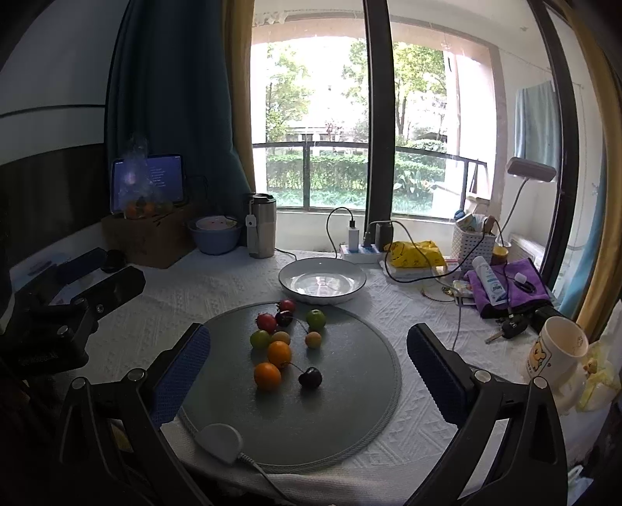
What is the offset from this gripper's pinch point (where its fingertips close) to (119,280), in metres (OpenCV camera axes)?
(-0.112, -0.021, -0.020)

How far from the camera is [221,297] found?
1.490 feet

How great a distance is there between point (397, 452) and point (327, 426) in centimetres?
8.3

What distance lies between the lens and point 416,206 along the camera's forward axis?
206.1 centimetres

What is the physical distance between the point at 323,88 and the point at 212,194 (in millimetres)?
1403

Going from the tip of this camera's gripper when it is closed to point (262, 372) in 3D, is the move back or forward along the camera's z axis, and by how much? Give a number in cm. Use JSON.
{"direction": "forward", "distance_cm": 12.1}

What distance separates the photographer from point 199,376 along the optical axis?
0.266m

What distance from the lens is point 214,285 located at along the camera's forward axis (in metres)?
0.491

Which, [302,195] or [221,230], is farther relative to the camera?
[302,195]

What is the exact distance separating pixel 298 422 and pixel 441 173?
7.484 feet

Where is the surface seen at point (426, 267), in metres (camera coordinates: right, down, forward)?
(0.281, 0.031, 0.518)

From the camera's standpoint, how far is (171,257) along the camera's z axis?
566 mm

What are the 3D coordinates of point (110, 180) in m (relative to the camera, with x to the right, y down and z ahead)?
(-0.583, -0.219, 0.506)

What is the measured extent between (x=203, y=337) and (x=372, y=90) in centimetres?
70.7

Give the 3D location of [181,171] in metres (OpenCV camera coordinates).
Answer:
(-0.394, -0.261, 0.644)

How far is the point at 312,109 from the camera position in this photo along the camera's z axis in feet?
5.281

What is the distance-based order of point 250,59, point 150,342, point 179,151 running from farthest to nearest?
point 179,151 > point 250,59 > point 150,342

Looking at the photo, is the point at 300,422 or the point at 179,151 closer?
the point at 300,422

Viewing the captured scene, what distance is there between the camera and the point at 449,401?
0.061 m

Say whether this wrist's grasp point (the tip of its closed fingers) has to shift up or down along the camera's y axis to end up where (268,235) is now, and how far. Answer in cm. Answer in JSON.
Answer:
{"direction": "up", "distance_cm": 8.7}

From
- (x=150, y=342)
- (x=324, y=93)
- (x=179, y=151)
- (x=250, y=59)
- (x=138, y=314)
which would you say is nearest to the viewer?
(x=150, y=342)

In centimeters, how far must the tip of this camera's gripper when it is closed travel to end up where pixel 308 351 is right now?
22.0

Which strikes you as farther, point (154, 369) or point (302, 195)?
point (302, 195)

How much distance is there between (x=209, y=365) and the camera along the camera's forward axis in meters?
0.288

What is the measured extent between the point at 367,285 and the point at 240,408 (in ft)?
1.172

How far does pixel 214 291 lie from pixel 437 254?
50.6 centimetres

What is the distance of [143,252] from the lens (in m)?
0.532
